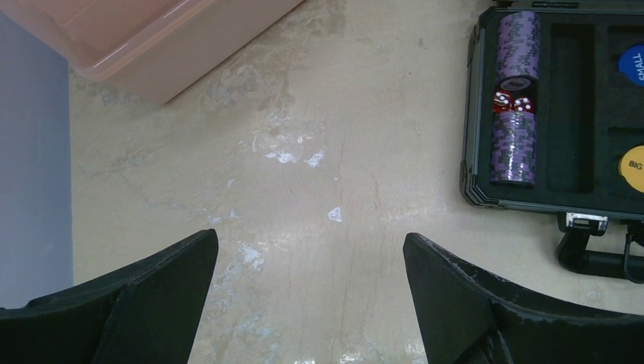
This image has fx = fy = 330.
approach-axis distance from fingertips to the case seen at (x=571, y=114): 19.3 cm
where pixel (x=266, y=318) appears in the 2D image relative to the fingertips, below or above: Below
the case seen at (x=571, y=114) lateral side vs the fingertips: Right
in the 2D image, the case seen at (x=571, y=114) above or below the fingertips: Above
